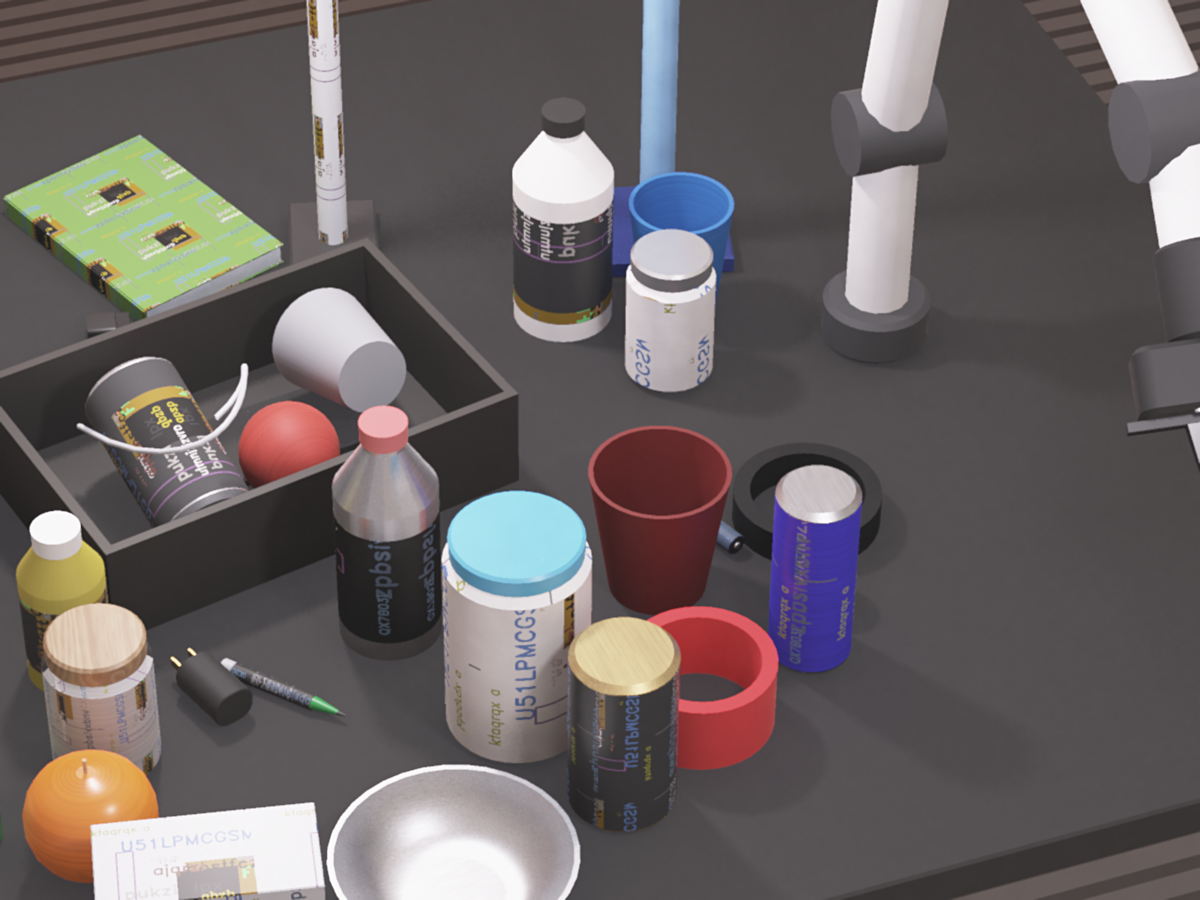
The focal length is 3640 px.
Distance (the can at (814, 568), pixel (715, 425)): 0.27 m
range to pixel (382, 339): 2.41 m
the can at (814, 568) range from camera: 2.23 m
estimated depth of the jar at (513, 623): 2.15 m
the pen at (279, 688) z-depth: 2.27 m
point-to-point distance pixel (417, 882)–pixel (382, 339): 0.42 m
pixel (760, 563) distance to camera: 2.37 m
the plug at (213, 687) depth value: 2.25 m
